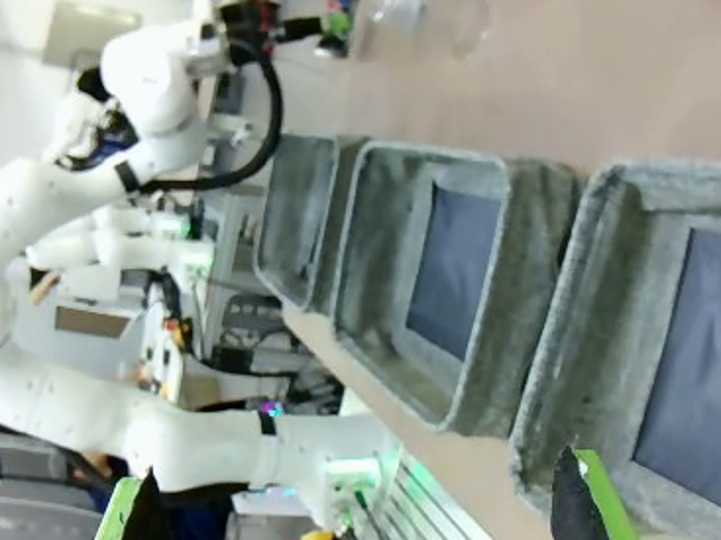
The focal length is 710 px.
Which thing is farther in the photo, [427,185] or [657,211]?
[427,185]

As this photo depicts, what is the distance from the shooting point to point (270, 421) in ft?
3.499

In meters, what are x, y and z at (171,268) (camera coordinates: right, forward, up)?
(-0.678, 2.530, 0.009)

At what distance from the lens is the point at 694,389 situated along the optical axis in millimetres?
411

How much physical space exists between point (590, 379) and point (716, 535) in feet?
0.461

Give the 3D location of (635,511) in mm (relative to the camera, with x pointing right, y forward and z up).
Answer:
(179, 424, -155)

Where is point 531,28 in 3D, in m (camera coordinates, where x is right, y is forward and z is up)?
(0.162, 0.644, 0.229)

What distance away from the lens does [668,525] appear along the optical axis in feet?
1.312

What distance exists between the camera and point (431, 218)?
76.2 cm

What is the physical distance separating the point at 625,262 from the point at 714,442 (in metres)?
0.134

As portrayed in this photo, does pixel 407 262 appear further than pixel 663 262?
Yes

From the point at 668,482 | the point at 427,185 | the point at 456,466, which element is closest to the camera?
the point at 668,482

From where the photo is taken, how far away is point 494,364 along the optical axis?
1.753ft

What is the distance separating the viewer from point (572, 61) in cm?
57.9

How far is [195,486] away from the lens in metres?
1.002

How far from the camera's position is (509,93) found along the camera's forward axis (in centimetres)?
66.6

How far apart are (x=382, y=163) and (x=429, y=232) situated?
0.291 feet

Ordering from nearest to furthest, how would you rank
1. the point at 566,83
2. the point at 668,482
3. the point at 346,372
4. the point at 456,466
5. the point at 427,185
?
the point at 668,482 → the point at 566,83 → the point at 456,466 → the point at 427,185 → the point at 346,372

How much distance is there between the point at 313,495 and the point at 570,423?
68.4 centimetres

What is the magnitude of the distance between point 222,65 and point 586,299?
0.700 meters

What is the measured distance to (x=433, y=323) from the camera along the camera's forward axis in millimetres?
730

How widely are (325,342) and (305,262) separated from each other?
0.148m
